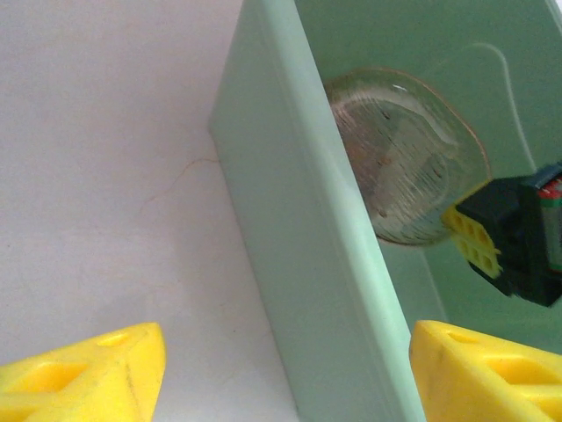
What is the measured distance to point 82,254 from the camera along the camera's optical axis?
259 millimetres

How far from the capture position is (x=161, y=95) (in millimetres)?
317

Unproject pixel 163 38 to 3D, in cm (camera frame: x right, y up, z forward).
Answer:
(-11.5, 16.7, 33.3)

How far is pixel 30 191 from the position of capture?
0.26m

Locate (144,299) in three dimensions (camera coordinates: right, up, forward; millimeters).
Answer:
(-107, -69, 268)

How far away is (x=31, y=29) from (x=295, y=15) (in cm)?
26.2

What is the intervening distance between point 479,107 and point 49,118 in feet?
1.21

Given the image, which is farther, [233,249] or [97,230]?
[233,249]

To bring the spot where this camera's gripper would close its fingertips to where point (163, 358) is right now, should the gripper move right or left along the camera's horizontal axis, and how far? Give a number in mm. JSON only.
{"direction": "left", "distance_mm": 34}

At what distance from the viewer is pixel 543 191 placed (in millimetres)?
151

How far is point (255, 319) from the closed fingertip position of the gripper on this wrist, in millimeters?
216

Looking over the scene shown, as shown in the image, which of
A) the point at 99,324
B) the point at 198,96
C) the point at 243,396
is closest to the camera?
the point at 99,324

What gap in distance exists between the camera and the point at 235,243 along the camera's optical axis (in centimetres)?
31.0

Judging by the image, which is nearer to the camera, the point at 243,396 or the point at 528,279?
the point at 528,279

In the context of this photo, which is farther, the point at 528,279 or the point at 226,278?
the point at 226,278

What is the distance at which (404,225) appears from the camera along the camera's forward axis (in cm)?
25.8

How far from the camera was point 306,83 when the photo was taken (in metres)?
0.14

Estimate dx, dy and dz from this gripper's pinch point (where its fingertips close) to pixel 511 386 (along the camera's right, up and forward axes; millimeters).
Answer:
(39, 4, -33)

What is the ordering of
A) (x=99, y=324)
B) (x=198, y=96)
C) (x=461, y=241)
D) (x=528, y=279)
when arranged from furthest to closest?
(x=198, y=96)
(x=99, y=324)
(x=461, y=241)
(x=528, y=279)

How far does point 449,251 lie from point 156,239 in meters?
0.29

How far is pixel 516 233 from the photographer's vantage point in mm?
176

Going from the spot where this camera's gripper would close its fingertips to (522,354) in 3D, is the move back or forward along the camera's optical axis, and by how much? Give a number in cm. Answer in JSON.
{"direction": "back", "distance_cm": 2.3}

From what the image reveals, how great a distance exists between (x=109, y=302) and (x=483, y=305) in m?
0.35

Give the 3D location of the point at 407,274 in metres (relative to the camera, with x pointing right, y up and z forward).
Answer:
(0.138, -0.071, 0.379)

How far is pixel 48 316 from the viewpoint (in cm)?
24.0

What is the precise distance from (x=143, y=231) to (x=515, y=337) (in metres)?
0.35

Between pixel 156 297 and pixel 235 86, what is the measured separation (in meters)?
0.17
